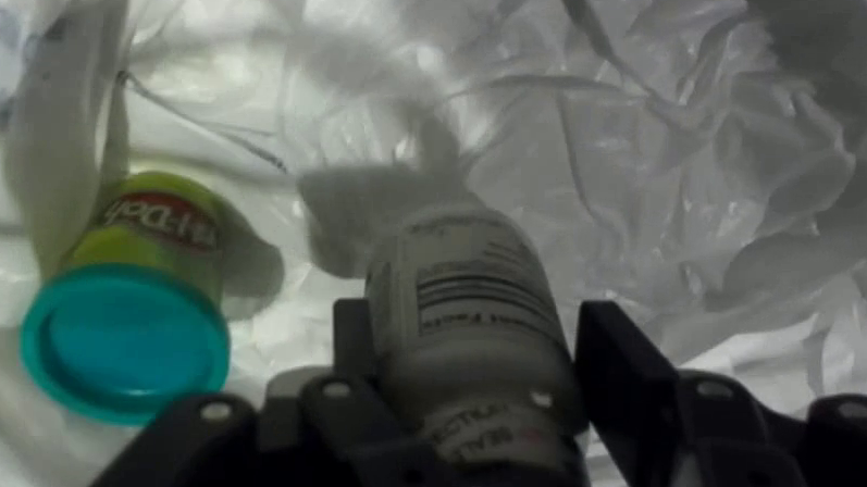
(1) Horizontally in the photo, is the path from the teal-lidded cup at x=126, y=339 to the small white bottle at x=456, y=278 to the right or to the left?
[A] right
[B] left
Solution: [A] right
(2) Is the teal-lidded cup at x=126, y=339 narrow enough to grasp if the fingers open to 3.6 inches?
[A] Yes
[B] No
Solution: [A] Yes
